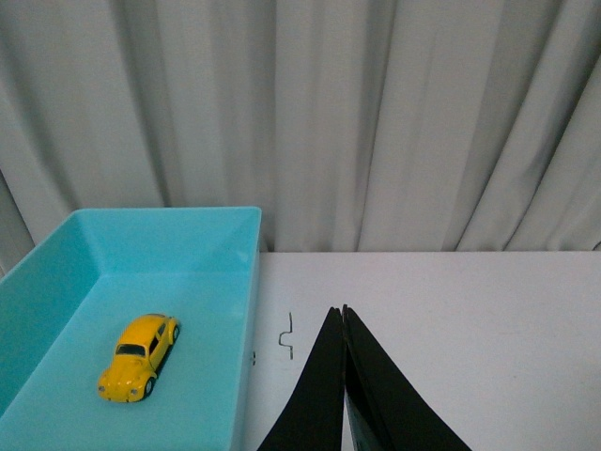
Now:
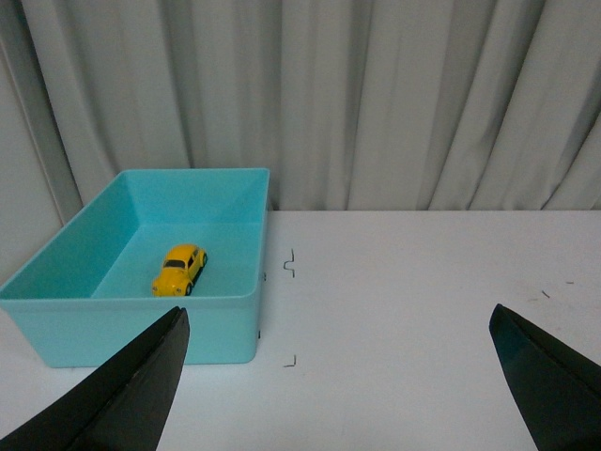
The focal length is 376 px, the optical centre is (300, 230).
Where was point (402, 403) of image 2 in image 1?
hidden
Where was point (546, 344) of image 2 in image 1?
on the gripper
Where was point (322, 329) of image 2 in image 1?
hidden
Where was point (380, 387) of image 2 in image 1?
hidden
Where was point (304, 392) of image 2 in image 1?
hidden
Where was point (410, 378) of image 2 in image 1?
hidden
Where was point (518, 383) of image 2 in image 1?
on the gripper
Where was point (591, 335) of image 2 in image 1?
out of view
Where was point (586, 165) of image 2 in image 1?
out of view
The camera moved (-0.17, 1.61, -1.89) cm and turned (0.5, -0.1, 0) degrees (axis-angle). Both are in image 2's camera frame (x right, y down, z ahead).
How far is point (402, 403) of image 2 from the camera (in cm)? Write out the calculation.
In image 1: hidden, so can't triangulate
Estimated depth ≈ 36.8 cm
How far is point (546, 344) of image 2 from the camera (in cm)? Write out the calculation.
In image 1: it moves with the camera, so can't triangulate
Estimated depth ≈ 8.3 cm
